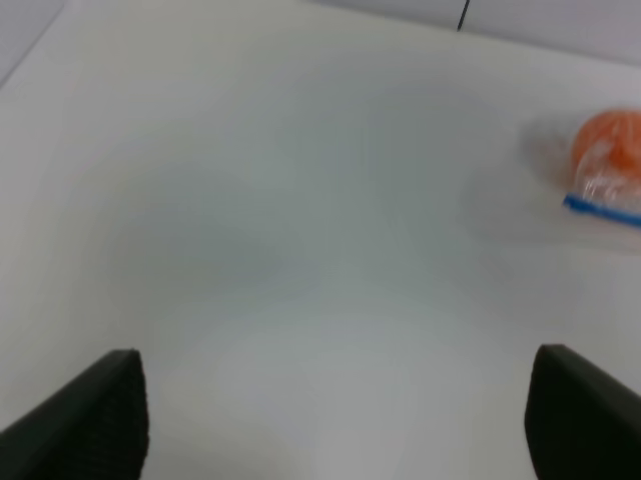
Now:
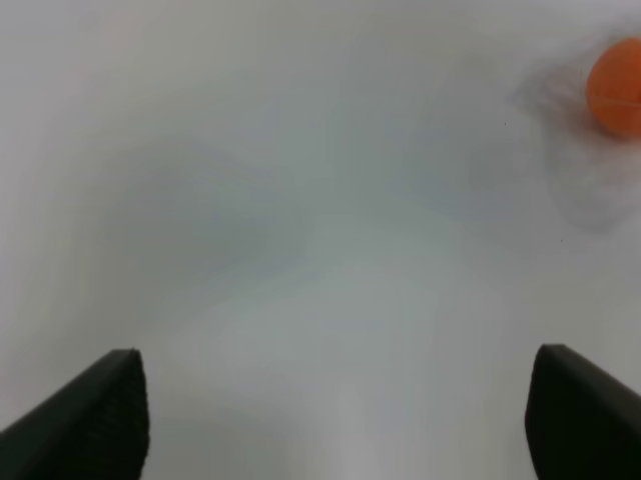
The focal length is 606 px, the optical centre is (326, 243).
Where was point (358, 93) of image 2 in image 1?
[377, 156]
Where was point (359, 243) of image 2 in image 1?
[362, 300]
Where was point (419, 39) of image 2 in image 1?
[441, 113]
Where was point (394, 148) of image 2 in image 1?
[406, 213]
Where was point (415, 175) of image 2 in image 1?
[423, 241]
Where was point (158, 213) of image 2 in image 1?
[172, 247]
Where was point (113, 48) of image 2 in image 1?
[151, 85]
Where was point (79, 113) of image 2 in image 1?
[110, 142]
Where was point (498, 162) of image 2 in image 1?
[505, 239]
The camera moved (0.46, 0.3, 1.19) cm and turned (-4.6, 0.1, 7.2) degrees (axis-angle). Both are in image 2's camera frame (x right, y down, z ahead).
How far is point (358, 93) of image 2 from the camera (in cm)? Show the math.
In image 1: (377, 156)
Lens distortion: small
With the camera's turn undone = (377, 156) rotated by (4.6, -0.1, -7.2) degrees = (362, 100)
Shift in y = 100 - 93 = 7 px, too small to triangulate
Estimated depth: about 50.9 cm
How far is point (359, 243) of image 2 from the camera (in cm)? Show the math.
In image 1: (362, 300)
Lens distortion: small
With the camera's turn undone = (362, 300) rotated by (4.6, -0.1, -7.2) degrees = (365, 246)
Shift in x = 365 - 359 = 6 px, too small to triangulate
Estimated depth: about 42.1 cm
